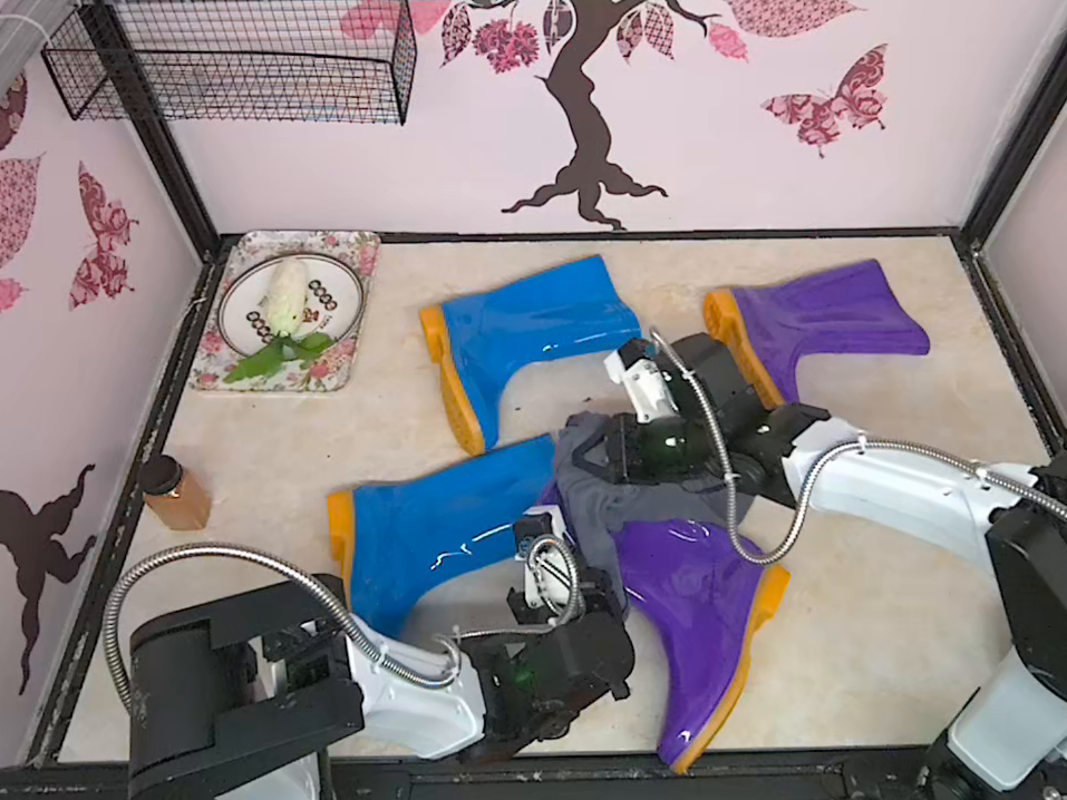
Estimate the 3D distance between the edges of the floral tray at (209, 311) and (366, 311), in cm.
21.5
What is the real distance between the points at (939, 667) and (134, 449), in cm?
99.6
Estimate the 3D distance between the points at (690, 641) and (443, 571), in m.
0.269
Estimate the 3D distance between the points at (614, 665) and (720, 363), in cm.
25.9
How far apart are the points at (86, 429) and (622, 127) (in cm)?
78.0
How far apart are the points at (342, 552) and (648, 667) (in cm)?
34.2
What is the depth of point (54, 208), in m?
0.870
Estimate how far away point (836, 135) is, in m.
1.178
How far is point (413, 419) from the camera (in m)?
1.028
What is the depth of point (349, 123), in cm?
88.9
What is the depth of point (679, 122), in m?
1.149
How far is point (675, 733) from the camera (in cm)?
73.1
